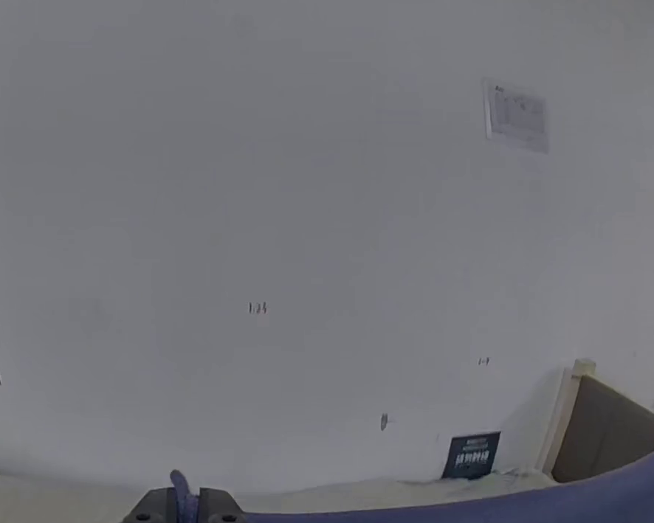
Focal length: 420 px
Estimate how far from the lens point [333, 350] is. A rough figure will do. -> Looks like 94 cm.
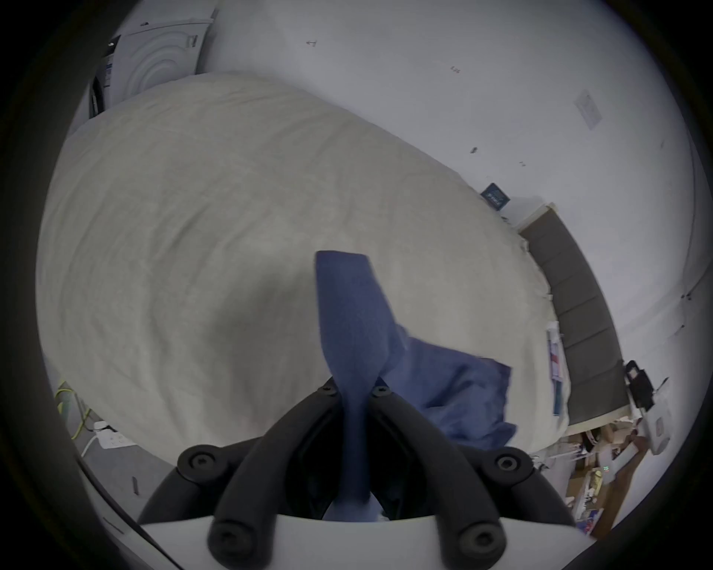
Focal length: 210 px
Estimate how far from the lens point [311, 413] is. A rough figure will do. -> Looks like 7 cm.
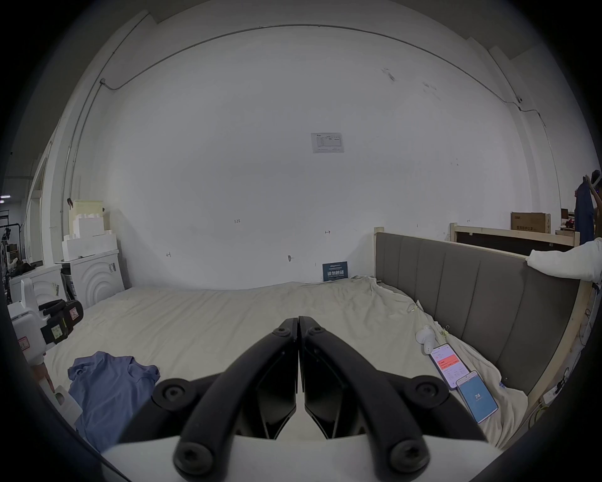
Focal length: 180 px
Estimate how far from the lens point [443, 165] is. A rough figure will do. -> Looks like 115 cm.
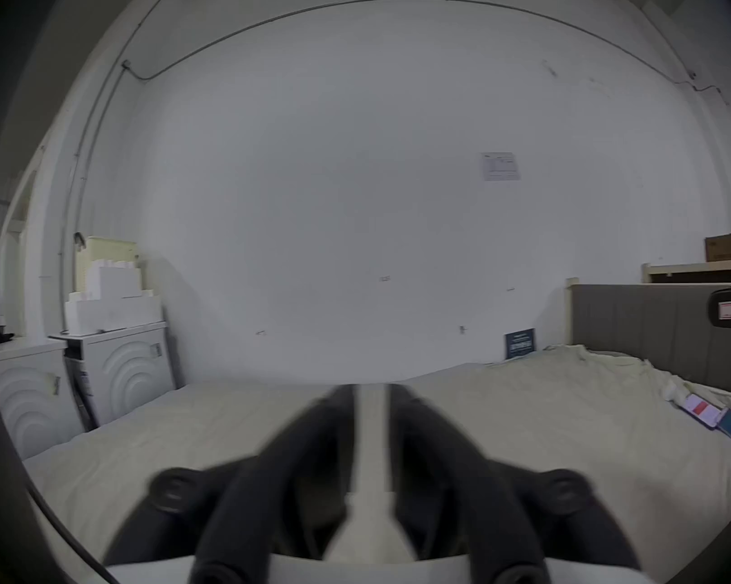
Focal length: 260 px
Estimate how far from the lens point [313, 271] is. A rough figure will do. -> Looks like 118 cm.
